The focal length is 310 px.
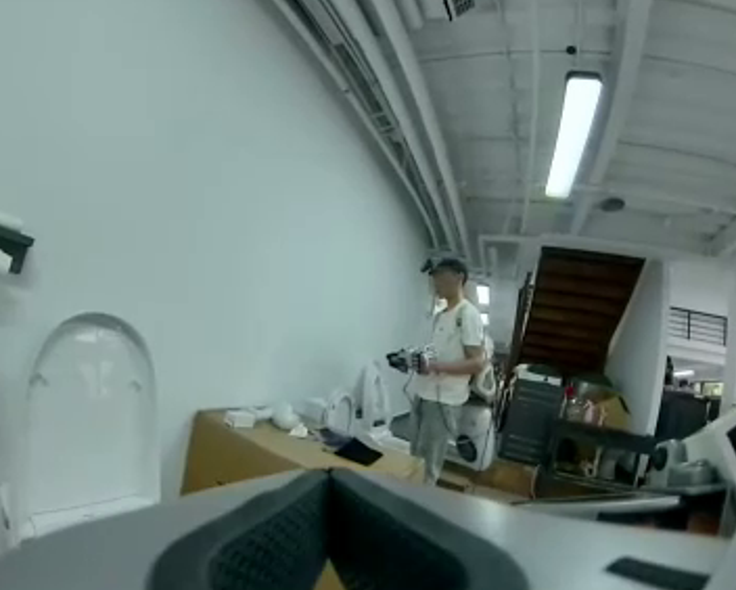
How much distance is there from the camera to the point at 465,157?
2.71 m

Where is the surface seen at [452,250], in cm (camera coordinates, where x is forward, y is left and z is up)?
(395.5, -106.5, 56.7)

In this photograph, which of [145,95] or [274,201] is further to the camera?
[274,201]

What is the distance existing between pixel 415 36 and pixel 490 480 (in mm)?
3773

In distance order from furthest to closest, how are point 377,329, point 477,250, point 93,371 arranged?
1. point 477,250
2. point 377,329
3. point 93,371

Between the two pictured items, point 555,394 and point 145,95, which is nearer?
point 145,95

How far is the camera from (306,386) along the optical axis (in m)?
1.82

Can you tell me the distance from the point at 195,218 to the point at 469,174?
260.7cm

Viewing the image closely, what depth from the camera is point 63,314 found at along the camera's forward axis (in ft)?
2.15

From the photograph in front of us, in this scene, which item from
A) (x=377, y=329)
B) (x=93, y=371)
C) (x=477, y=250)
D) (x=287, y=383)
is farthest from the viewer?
(x=477, y=250)

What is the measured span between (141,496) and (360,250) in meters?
1.97

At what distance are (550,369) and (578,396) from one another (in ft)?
1.58

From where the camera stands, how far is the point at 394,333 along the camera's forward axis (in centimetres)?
313.9

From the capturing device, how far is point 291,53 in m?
1.41

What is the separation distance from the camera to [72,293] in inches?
26.62

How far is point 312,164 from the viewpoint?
1.68 m

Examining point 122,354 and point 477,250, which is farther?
point 477,250

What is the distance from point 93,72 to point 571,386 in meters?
4.65

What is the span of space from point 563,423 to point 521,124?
8.986 feet

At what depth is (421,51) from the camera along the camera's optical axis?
70.42 inches

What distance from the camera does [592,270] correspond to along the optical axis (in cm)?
352.8

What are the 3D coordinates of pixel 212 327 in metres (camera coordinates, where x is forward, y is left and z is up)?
(1.172, 0.628, -0.128)

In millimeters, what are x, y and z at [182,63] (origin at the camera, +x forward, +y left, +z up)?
(899, 643, 867)
